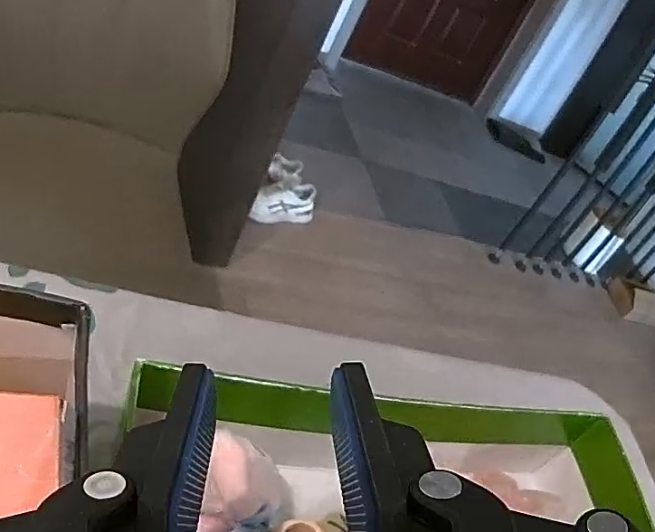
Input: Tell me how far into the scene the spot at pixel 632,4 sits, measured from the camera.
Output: 243.6 cm from the camera.
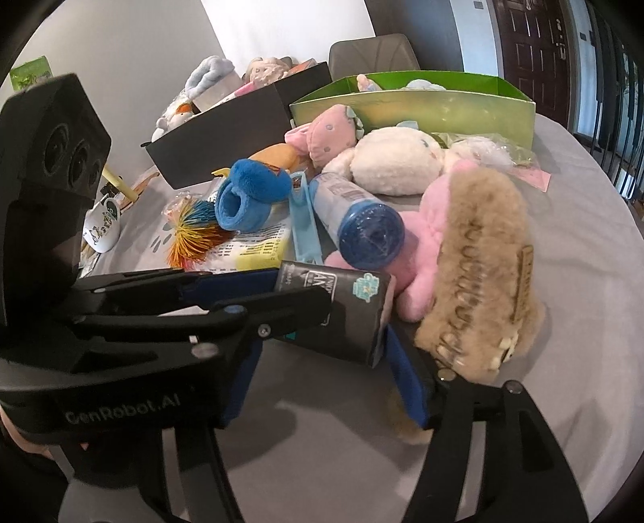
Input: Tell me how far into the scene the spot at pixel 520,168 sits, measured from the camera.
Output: 17.7 cm from the camera.
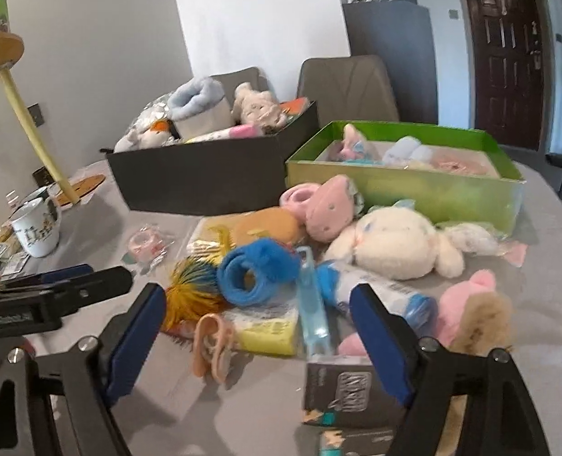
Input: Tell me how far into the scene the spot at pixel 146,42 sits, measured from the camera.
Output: 98.9 cm from the camera.
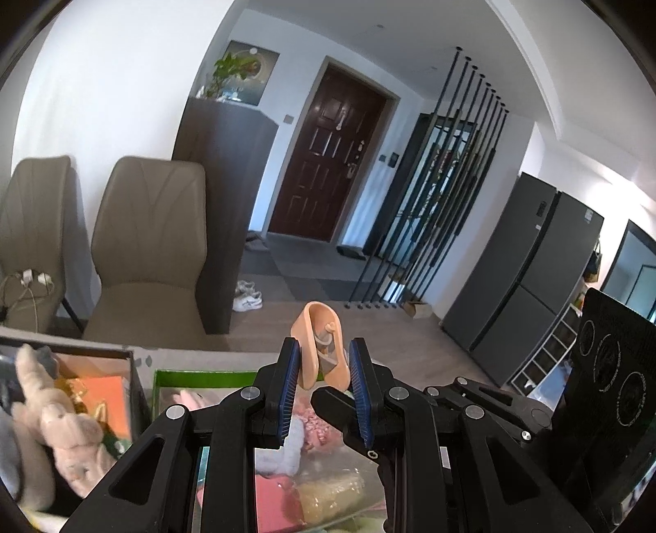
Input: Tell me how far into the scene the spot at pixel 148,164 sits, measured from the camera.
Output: 66.7 cm from the camera.
